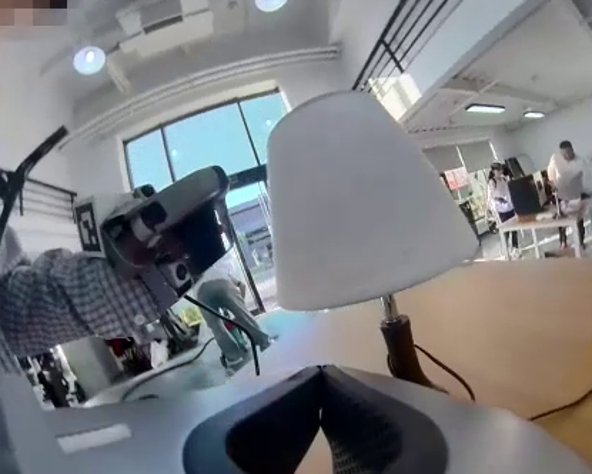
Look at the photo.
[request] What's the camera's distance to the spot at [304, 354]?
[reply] 46.5 cm
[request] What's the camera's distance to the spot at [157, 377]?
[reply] 236.9 cm
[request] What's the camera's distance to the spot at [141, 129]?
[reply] 373.2 cm
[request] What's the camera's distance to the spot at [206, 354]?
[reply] 272.1 cm
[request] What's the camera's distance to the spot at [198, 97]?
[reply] 371.9 cm
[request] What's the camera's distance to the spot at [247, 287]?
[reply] 385.1 cm
